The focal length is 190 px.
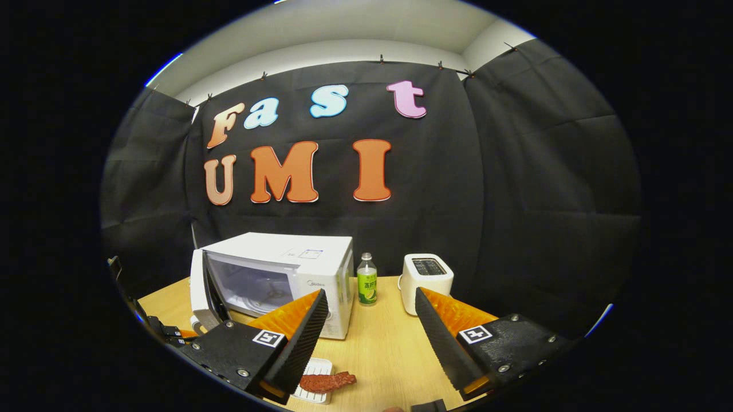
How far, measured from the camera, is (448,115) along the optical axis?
749 mm

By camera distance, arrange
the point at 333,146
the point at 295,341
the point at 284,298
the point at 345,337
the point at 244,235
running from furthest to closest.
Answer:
the point at 333,146, the point at 244,235, the point at 284,298, the point at 345,337, the point at 295,341

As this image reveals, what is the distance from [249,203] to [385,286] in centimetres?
79.2

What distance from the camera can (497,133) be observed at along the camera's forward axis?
655 mm

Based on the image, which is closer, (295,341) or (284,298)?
(295,341)

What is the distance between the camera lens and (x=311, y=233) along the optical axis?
31.59 inches

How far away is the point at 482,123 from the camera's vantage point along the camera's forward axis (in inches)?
29.05

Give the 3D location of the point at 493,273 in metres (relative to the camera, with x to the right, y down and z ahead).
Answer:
(0.595, 0.340, 0.673)

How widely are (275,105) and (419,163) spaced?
842 mm

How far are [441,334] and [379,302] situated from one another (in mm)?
533

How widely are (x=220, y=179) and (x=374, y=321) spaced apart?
1073mm

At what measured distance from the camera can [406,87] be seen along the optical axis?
2.448 ft

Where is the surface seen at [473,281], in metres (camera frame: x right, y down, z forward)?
(0.561, 0.431, 0.785)

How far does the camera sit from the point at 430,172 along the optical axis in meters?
0.772

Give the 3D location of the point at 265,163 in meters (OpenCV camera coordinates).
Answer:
(-0.508, -0.260, 0.772)

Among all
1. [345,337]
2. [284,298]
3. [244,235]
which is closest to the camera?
[345,337]

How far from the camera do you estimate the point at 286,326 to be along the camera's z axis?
8.3 centimetres

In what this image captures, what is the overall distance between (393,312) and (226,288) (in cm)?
55.0

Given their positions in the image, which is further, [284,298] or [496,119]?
[496,119]

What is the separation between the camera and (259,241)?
0.511 metres

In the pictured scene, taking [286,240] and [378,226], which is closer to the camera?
[286,240]

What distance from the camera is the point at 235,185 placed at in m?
0.783

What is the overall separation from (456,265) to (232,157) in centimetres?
134.5
